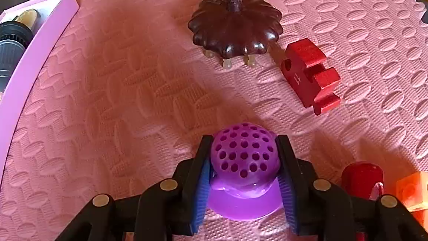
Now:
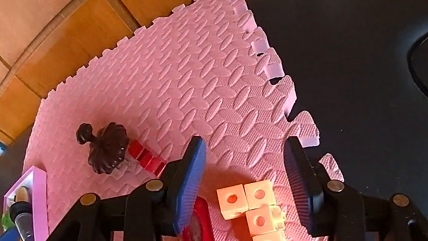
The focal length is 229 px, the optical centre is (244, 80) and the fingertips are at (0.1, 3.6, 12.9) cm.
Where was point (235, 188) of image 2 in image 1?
out of view
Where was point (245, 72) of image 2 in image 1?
[422, 56]
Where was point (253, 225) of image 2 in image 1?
out of view
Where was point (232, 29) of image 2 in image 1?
[408, 7]
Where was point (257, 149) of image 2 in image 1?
[427, 142]
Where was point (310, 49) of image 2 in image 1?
out of view
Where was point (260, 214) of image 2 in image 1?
out of view
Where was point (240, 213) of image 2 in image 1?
[427, 208]
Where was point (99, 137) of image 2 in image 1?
out of view
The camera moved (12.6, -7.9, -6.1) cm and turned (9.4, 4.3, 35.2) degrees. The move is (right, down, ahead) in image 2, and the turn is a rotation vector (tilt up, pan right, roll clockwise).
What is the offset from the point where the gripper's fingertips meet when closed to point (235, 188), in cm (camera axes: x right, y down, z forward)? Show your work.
Match in image 1: out of view, so can't triangulate
Depth ≈ 15.5 cm
Right of the camera ≈ -0.7 cm
Down from the camera ≈ 7.8 cm
From the fingertips = (right, down, depth) - fingertips = (-0.7, 7.8, 15.5) - (0.1, 3.6, 12.9) = (-0.8, 4.2, 2.6) cm
Would the fingertips close on that exact spot? no
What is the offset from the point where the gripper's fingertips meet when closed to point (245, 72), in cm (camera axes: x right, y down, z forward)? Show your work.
Match in image 1: (422, 56)
Lens distortion: too large to triangulate
Depth ≈ 25.8 cm
Right of the camera = (x - centre x) · depth / focal length = (245 - 244) · 25.8 / 229 = 0.1 cm
Down from the camera = (y - centre y) · depth / focal length = (72 - 80) · 25.8 / 229 = -0.9 cm
From the fingertips = (right, down, depth) - fingertips = (0.1, -0.9, 25.8) - (0.1, 3.6, 12.9) = (0.0, -4.5, 12.9) cm
Would the fingertips close on that exact spot? no
